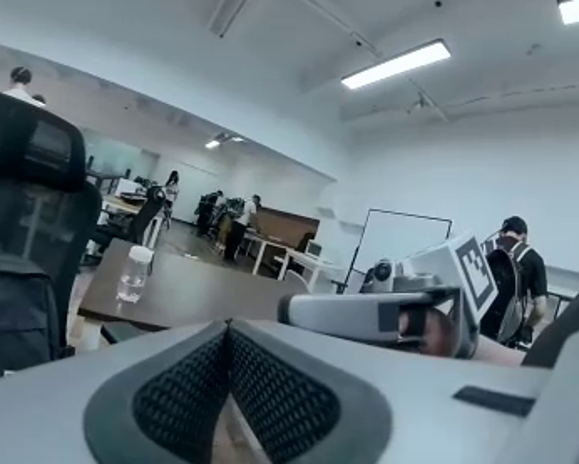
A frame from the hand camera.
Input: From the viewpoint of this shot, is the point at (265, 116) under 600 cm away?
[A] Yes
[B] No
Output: [A]
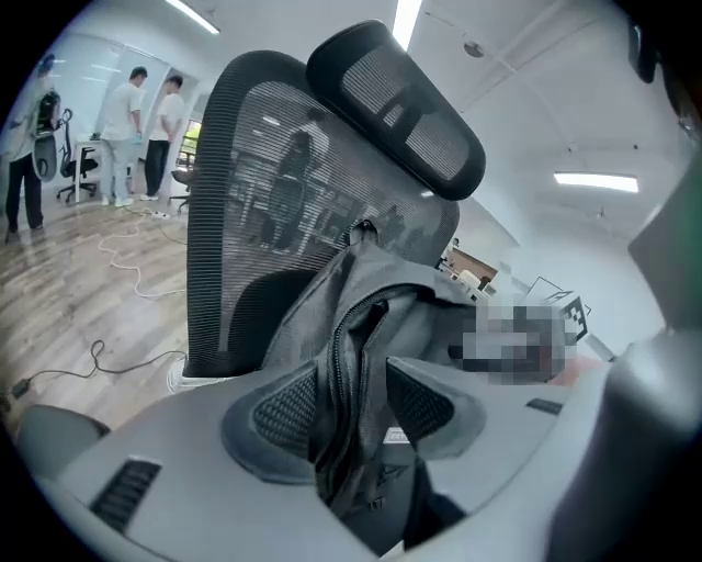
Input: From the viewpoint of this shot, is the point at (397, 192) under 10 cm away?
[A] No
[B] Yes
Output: [A]
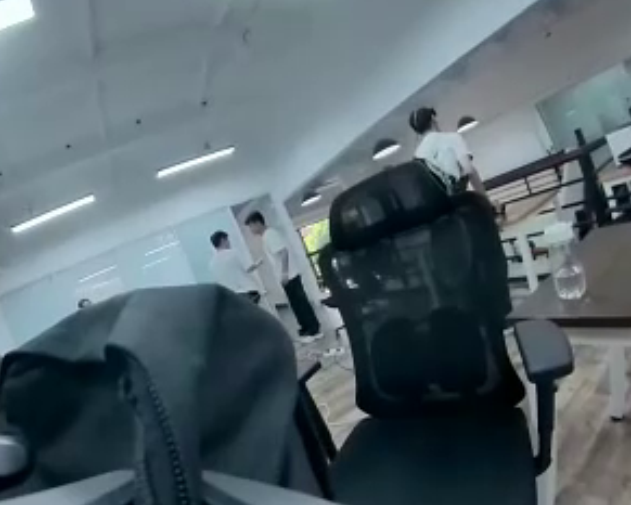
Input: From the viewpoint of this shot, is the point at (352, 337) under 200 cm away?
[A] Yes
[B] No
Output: [A]
